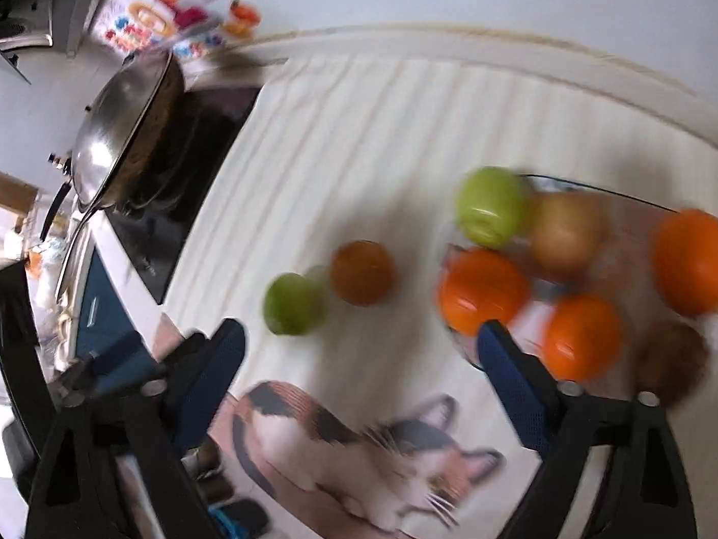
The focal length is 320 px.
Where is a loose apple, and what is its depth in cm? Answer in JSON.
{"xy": [292, 304], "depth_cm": 27.1}
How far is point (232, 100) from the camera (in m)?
0.50
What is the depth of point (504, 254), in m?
0.20
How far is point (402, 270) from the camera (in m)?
0.28
